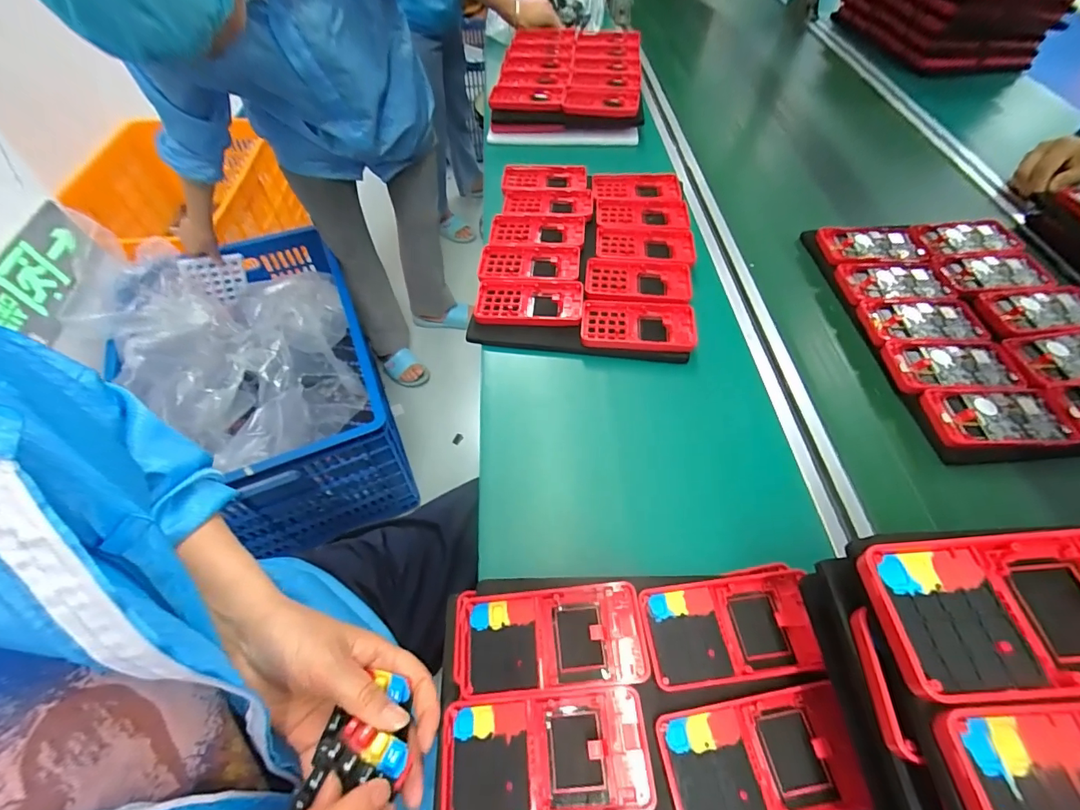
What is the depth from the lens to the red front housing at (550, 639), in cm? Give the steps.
Opposite edges: (453, 646), (643, 631)
Physical size parallel to the image plane ≈ 12.9 cm
Size in pixels = sqrt((643 - 453)^2 + (646 - 631)^2) = 191 px
Focal length ≈ 460 px
Depth = focal length * physical size / size in pixels = 460 * 12.9 / 191 = 31.1 cm
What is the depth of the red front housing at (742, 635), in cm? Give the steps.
Opposite edges: (648, 648), (808, 616)
Physical size parallel to the image plane ≈ 11.1 cm
Size in pixels = sqrt((808 - 648)^2 + (648 - 616)^2) = 163 px
Depth = focal length * physical size / size in pixels = 460 * 11.1 / 163 = 31.3 cm
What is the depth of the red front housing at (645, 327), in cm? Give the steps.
Opposite edges: (580, 324), (697, 329)
Physical size parallel to the image plane ≈ 12.9 cm
Size in pixels = sqrt((697 - 580)^2 + (329 - 324)^2) = 117 px
Depth = focal length * physical size / size in pixels = 460 * 12.9 / 117 = 50.7 cm
